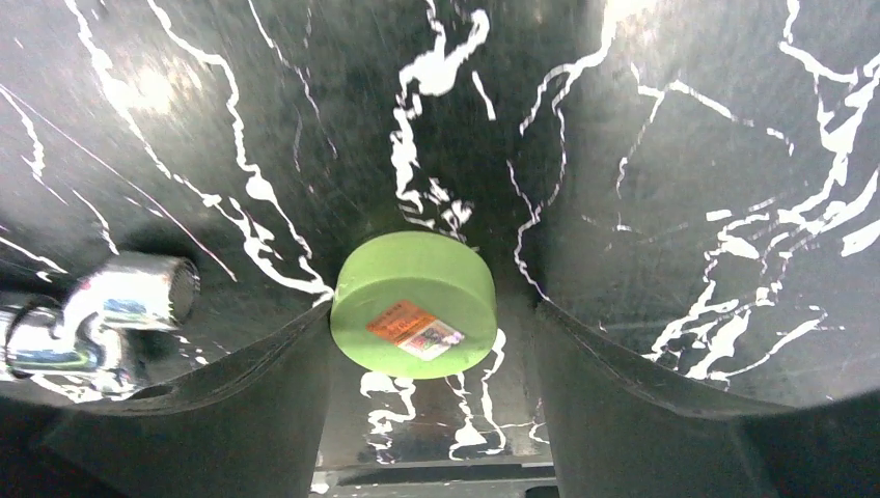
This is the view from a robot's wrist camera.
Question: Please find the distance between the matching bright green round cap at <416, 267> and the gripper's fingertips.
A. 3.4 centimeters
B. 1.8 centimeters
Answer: A. 3.4 centimeters

